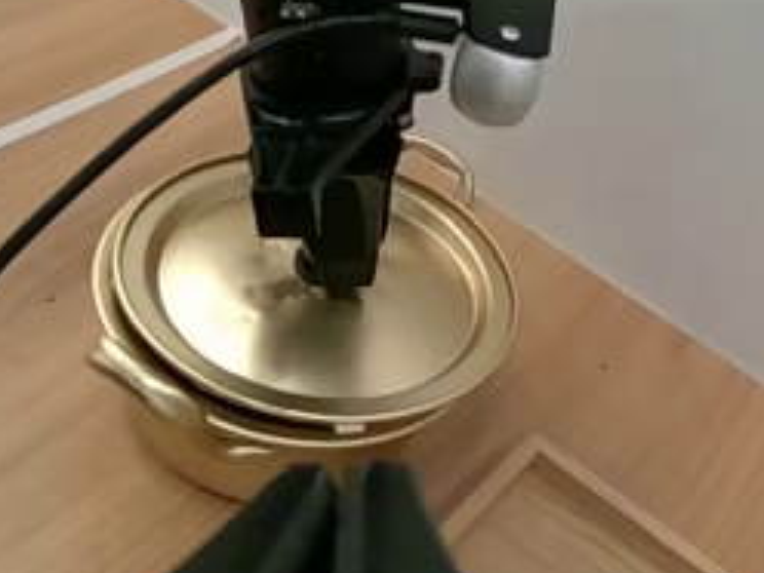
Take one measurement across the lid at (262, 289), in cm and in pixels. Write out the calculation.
Real size ~ 16.8 cm
Edges: (113, 270), (516, 322)
Size in the image = sqrt((516 - 113)**2 + (322 - 270)**2) = 406 px
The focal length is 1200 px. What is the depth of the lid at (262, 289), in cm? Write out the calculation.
Distance = focal length * real size / size in the image = 1200 * 16.8 / 406 = 49.7 cm
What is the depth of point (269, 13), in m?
0.398
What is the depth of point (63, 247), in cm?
58.1
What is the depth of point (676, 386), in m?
0.624
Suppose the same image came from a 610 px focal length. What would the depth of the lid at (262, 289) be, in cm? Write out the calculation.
Distance = focal length * real size / size in the image = 610 * 16.8 / 406 = 25.2 cm
